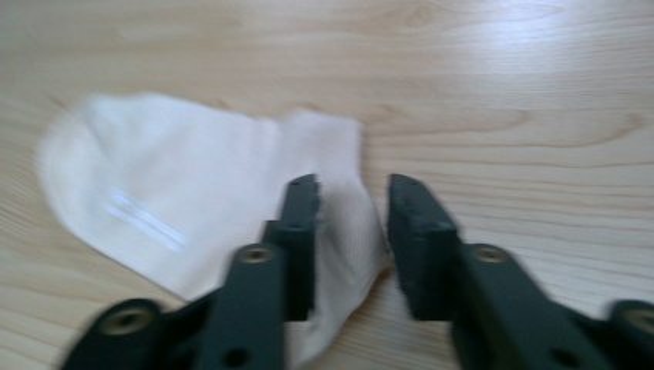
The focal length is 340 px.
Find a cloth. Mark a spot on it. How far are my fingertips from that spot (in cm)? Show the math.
Where the fingertips would meet: at (352, 204), depth ~ 11.2 cm
Cloth: at (167, 170), depth ~ 15.7 cm
Forward = object depth - fingertip depth = 15.7 - 11.2 = 4.5 cm
Right of the fingertips ~ -8.4 cm
Down from the fingertips ~ -1.3 cm
Straight-line distance = sqrt(forward**2 + right**2 + down**2) = sqrt(4.5**2 + (-8.4)**2 + (-1.3)**2) = 9.6 cm
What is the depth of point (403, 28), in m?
0.16
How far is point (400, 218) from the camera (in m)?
0.08
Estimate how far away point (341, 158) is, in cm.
13.1
